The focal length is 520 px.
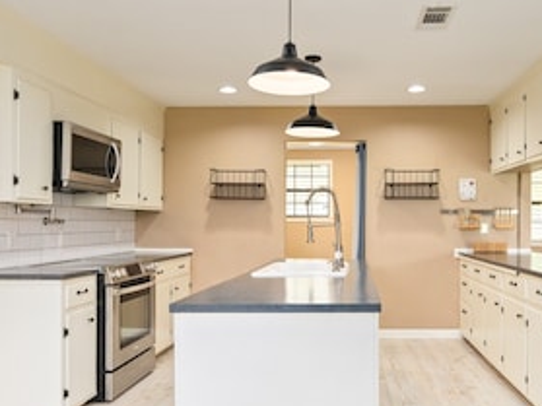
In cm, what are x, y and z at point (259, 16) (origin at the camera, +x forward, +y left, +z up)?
(320, 4, 110)

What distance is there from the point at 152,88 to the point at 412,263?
10.0 ft

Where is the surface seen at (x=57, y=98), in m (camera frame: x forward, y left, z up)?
(3.87, 1.43, 0.71)

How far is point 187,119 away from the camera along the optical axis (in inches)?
226

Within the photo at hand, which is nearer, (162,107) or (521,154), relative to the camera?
(521,154)

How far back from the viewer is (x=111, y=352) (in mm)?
3733

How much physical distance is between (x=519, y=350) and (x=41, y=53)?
12.1ft

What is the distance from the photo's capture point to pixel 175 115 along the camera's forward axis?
5.78 m

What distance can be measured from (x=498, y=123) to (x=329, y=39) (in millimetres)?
2305

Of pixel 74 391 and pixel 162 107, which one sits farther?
pixel 162 107

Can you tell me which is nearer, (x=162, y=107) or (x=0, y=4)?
(x=0, y=4)

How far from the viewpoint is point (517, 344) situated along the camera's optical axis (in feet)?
10.9

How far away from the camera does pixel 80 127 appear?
3944 mm

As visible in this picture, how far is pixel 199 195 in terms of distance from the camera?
570cm

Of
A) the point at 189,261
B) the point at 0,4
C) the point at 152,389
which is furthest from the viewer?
the point at 189,261

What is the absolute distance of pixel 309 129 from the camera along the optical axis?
3678 mm

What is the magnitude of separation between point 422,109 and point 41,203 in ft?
12.0

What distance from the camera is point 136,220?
575 cm

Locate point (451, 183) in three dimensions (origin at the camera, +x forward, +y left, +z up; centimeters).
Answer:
(527, -191, 20)

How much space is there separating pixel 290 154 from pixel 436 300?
3396 mm

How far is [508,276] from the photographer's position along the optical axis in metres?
3.56

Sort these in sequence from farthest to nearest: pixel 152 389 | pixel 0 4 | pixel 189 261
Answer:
pixel 189 261 > pixel 152 389 > pixel 0 4

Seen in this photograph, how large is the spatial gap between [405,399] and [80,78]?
3.30m
